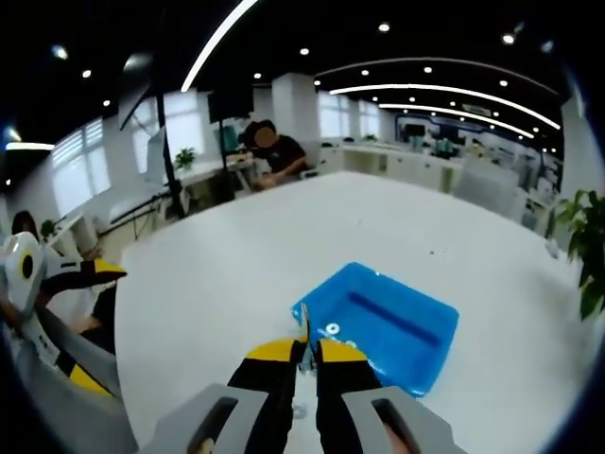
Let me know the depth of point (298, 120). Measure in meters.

3.282

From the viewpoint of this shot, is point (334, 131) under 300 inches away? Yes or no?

yes

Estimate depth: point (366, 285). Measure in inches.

10.9

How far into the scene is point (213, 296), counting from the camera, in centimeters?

30.7

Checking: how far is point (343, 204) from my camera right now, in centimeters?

64.3

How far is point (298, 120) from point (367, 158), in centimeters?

147.1

